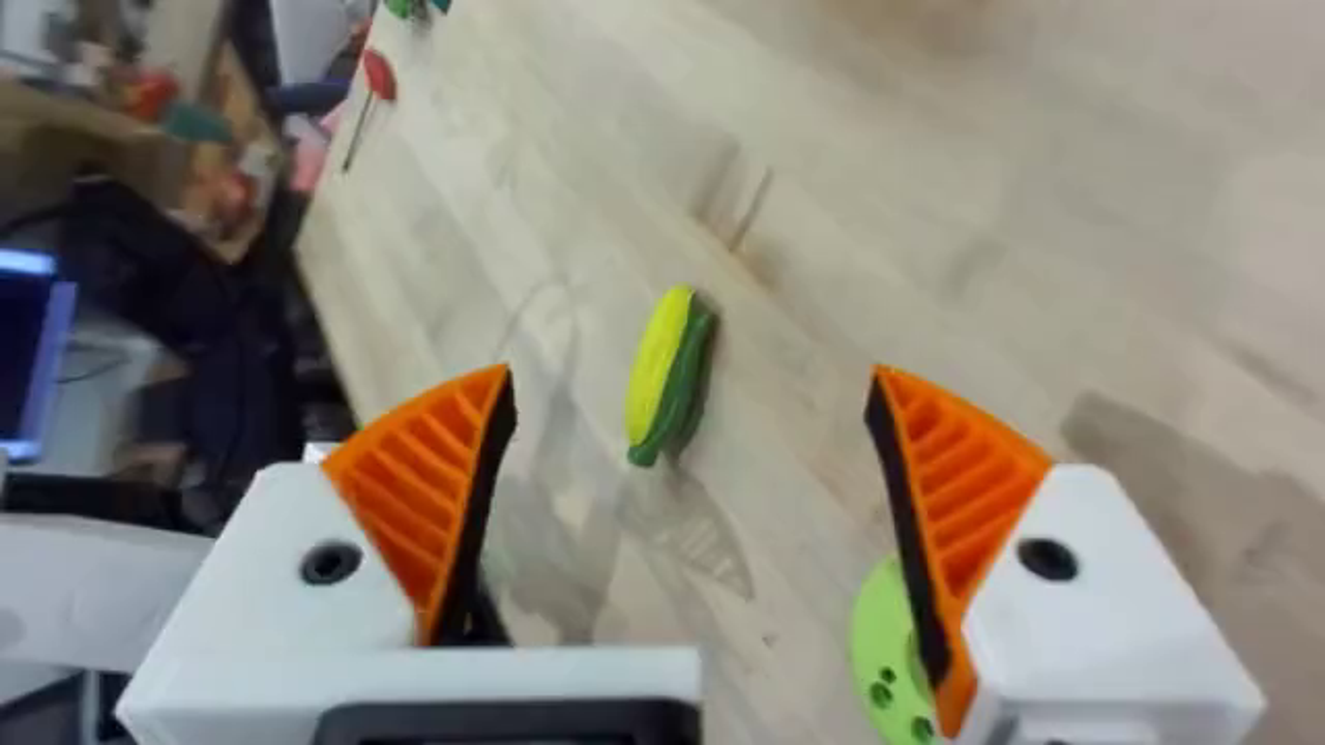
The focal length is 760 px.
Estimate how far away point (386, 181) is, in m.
0.705
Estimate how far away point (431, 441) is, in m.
0.145
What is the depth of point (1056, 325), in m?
0.266
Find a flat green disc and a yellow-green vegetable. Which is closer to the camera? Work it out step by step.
Flat green disc: at (891, 663), depth ≈ 28.2 cm
Yellow-green vegetable: at (667, 373), depth ≈ 37.2 cm
Comparison: 28.2 < 37.2
Closer to the camera: flat green disc
